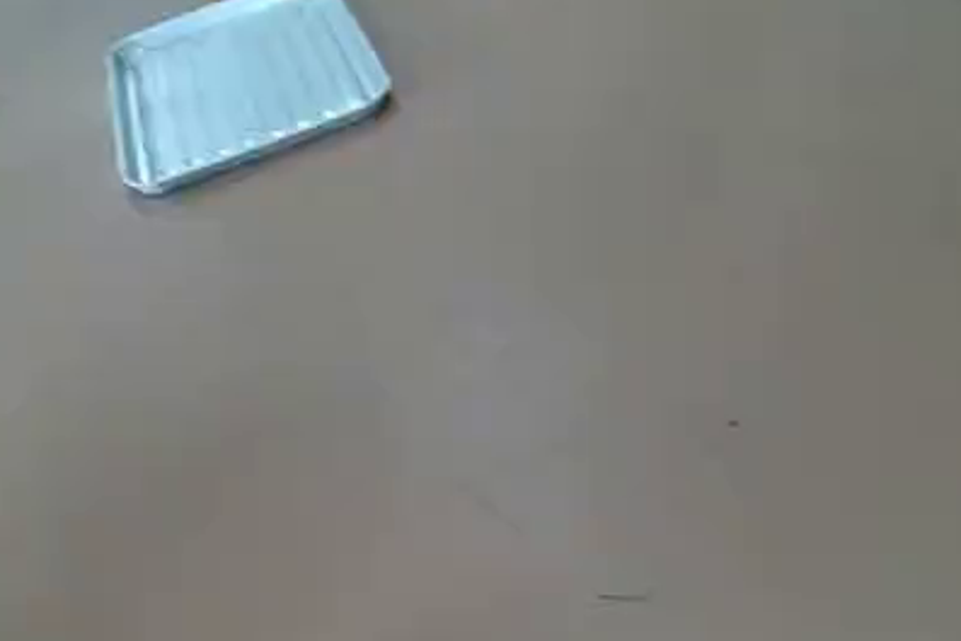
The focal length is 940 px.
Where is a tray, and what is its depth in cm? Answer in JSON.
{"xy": [265, 68], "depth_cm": 72.7}
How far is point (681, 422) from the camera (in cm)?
42.1
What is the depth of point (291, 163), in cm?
63.6
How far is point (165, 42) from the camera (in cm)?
79.8
